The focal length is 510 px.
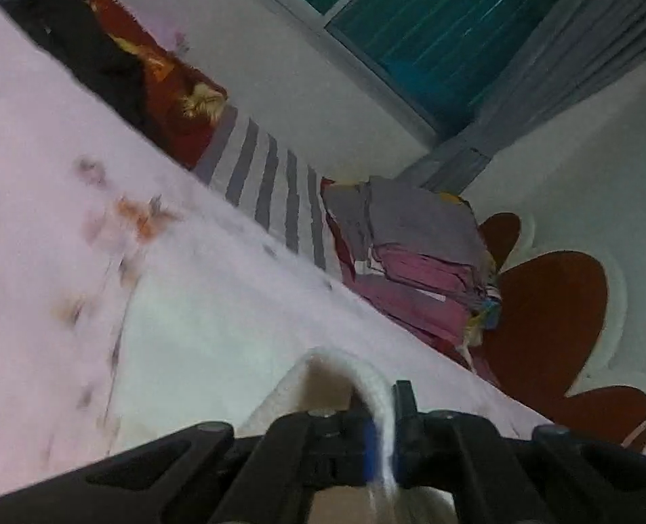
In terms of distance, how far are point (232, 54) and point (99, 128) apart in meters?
1.398

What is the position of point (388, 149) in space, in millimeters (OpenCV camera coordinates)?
(261, -456, 1998)

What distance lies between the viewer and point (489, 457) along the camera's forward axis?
82mm

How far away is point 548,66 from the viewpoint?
1734 mm

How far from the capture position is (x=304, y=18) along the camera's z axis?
170.7 centimetres

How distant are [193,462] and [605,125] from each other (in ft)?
7.602

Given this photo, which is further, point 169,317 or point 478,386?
point 478,386

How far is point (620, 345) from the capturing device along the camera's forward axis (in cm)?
133.6

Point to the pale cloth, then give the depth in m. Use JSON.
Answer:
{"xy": [193, 346], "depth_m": 0.380}

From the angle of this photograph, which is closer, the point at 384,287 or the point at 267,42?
the point at 384,287

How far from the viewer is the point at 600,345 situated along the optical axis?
1338 mm

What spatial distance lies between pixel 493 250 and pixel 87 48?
5.386 feet

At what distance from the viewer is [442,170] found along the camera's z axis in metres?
1.980

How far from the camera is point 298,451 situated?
88 millimetres

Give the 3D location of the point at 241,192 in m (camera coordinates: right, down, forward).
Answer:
(-0.223, -0.188, 1.353)

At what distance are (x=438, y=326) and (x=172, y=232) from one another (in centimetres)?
116.4

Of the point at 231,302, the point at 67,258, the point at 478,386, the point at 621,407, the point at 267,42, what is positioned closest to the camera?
the point at 67,258

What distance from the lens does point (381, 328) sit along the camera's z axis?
670mm
